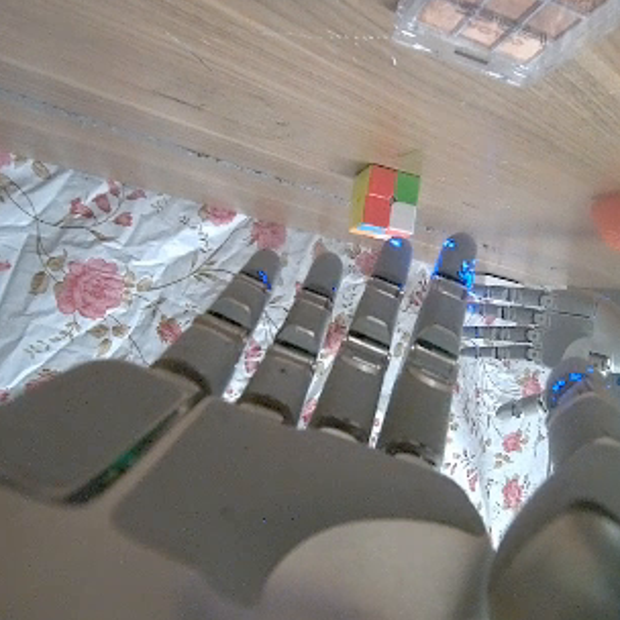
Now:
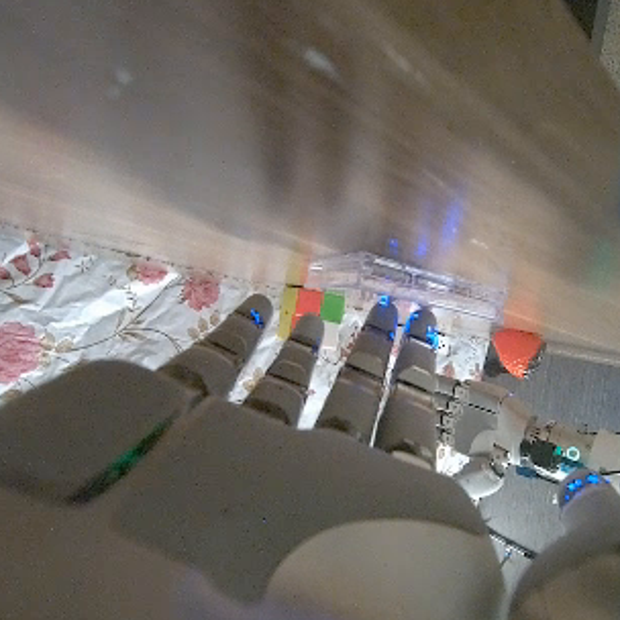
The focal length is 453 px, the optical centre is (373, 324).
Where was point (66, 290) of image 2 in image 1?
[143, 229]
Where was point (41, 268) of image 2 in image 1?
[120, 206]
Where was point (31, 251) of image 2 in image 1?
[111, 190]
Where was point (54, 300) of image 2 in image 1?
[133, 239]
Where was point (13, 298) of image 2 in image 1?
[96, 235]
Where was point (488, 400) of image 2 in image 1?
[581, 305]
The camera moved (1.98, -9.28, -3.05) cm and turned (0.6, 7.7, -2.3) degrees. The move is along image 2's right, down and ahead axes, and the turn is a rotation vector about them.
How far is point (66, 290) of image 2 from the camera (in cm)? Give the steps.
Same point in image 1: (143, 229)
Lens distortion: small, but non-square pixels can throw off triangulation
Estimated depth: about 64.2 cm
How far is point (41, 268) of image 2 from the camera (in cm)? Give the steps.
Same point in image 1: (120, 206)
Lens distortion: small, but non-square pixels can throw off triangulation
Estimated depth: about 62.2 cm
